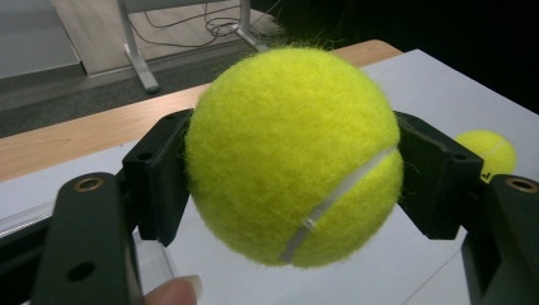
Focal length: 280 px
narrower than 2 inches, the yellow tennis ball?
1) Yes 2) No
2)
